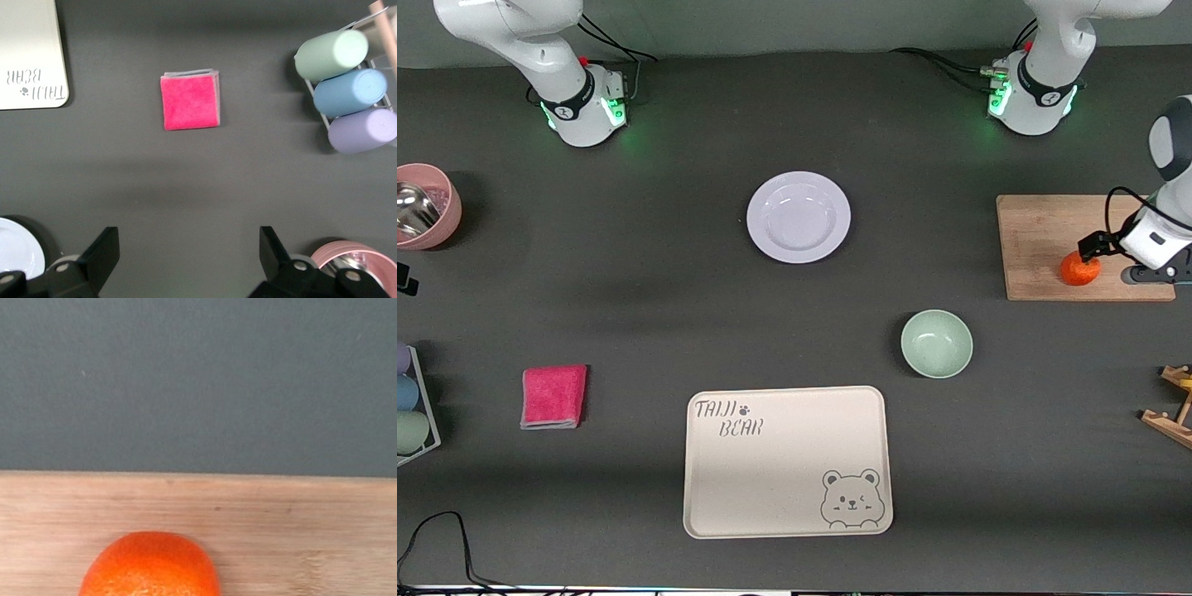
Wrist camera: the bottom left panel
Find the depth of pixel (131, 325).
0.250 m
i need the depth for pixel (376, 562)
0.260 m
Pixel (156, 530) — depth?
0.249 m
